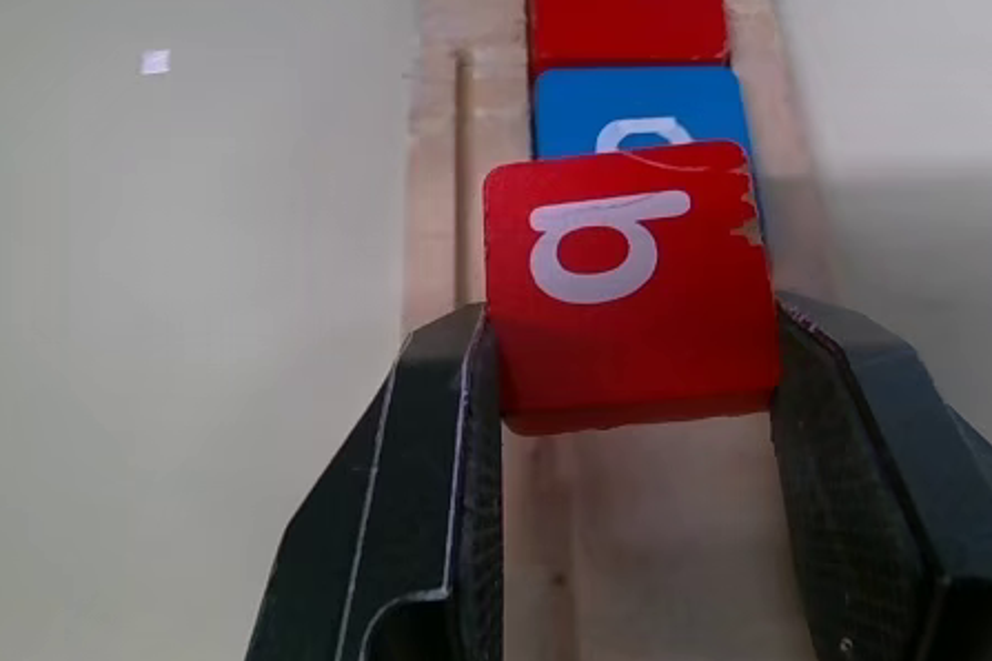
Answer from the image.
Give your best guess for how wide the red block at (629, 267) is.
1) 49 millimetres
2) 80 millimetres
3) 30 millimetres
3
Please give distance of the red block at (629, 267) from the blue block at (589, 112).
1) 40 millimetres
2) 19 millimetres
1
Depth estimate for the red block at (629, 267), please.
1) 164 millimetres
2) 276 millimetres
3) 57 millimetres
4) 97 millimetres
4
